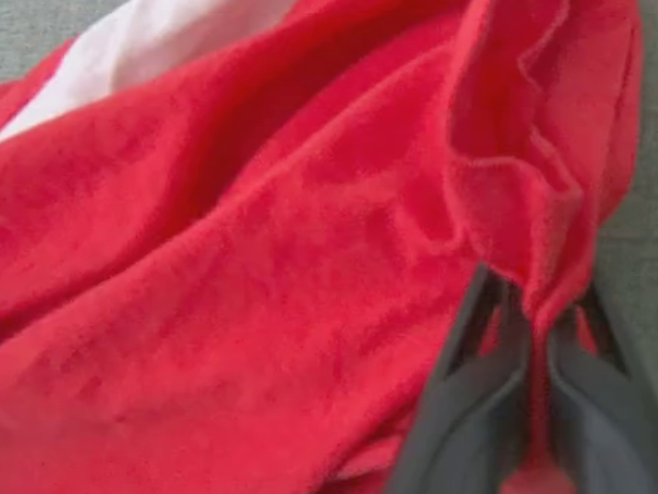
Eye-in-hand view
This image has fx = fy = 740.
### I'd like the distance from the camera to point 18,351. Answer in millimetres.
161

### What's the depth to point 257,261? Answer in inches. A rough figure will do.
5

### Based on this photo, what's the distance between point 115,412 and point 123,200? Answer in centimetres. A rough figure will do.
4

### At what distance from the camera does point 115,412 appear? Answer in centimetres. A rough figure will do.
16

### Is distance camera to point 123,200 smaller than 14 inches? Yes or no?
Yes.

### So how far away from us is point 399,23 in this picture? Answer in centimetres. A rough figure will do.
14

